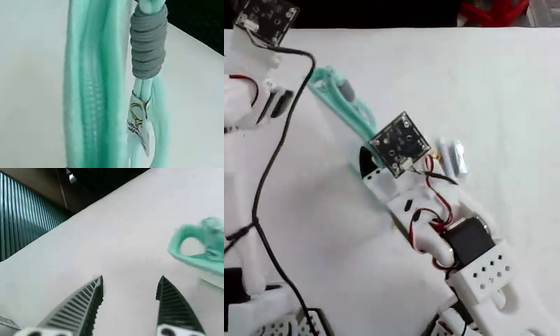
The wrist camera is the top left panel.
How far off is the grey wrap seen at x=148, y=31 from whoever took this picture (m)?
Roughly 0.15 meters.
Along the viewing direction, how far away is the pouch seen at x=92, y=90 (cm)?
Roughly 12 centimeters.
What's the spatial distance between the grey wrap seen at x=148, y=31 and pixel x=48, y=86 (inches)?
Roughly 10 inches.
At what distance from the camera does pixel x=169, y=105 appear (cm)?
Roughly 40 centimeters.
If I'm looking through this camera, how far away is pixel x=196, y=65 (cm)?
Roughly 45 centimeters.
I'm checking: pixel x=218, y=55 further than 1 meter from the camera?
No.
